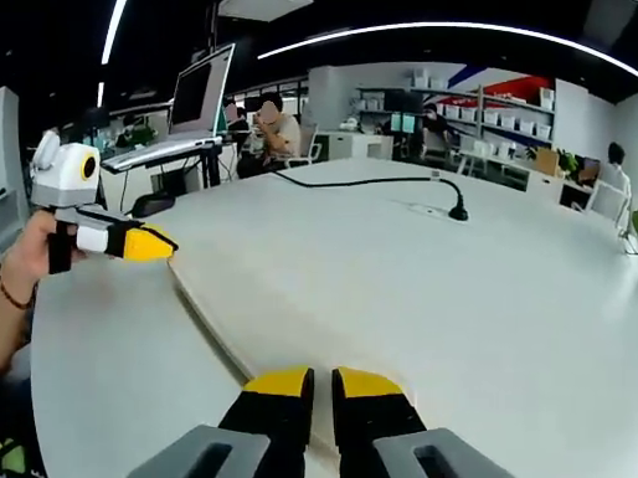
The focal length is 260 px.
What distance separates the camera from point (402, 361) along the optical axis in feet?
0.519

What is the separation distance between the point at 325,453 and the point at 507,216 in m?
0.551

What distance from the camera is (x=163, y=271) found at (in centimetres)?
25.9

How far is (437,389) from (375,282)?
0.126 meters

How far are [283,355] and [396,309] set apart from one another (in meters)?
0.115

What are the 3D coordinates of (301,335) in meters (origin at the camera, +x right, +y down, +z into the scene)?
(-0.011, 0.058, 0.150)

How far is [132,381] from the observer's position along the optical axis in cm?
12.7

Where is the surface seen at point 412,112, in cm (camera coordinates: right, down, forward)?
(137.4, -189.5, 338.4)

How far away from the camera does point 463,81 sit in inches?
143.04

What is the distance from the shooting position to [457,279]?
0.247 metres

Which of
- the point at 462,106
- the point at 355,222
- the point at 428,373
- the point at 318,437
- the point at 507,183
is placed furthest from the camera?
the point at 462,106

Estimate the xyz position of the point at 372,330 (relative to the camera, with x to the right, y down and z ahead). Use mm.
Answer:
(41, 70, 188)

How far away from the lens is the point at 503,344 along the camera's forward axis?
0.160 meters

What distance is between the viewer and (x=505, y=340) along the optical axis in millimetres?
163

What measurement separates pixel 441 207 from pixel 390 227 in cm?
17.5

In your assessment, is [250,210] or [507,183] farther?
[507,183]

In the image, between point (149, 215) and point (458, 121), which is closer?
point (149, 215)

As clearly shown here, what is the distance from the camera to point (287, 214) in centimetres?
42.3

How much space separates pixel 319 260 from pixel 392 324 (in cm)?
11.9

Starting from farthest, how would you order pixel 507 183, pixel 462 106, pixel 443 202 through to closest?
pixel 462 106 > pixel 507 183 > pixel 443 202

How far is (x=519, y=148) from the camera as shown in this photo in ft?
6.962

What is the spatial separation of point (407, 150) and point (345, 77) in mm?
2514

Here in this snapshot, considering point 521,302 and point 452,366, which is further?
point 521,302
